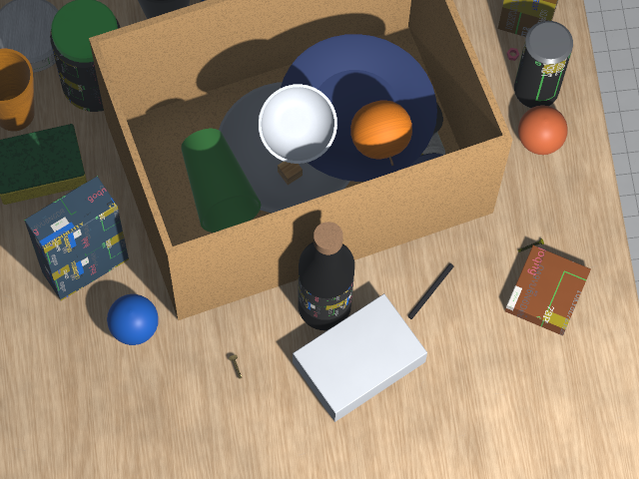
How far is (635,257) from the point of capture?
3269mm

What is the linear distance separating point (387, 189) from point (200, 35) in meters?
0.283

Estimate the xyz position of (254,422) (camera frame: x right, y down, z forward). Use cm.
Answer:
(-7.2, 20.2, 230.3)

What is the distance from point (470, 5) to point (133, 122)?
424 mm

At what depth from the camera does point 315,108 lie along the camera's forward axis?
2.262 metres

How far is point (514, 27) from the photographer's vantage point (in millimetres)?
2450

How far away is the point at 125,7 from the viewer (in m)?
2.471

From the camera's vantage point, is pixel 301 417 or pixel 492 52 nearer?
pixel 301 417

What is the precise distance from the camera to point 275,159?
2401 millimetres

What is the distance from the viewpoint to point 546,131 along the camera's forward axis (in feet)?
7.764

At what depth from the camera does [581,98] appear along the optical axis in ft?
8.005

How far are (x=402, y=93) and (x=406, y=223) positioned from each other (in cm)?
14.3

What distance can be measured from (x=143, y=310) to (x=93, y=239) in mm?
102

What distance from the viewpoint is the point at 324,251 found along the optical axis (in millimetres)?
2136

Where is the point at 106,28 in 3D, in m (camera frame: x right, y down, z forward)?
(-0.234, -0.232, 2.297)

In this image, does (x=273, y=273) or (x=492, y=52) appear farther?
(x=492, y=52)

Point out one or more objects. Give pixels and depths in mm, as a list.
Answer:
- box [78,238]: 2213 mm
